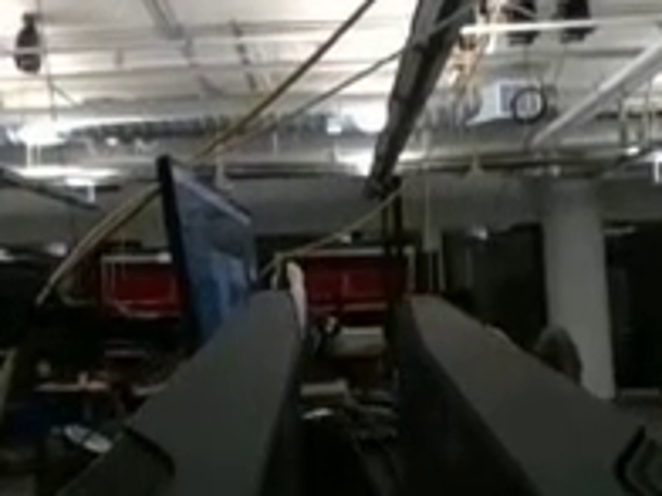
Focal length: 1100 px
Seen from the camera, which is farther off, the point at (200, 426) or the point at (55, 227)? The point at (55, 227) is further.
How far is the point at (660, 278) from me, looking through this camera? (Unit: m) The depth is 5.53 m.
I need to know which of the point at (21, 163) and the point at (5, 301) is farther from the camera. The point at (21, 163) is more distant.
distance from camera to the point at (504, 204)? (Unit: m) Close to 5.66 m.
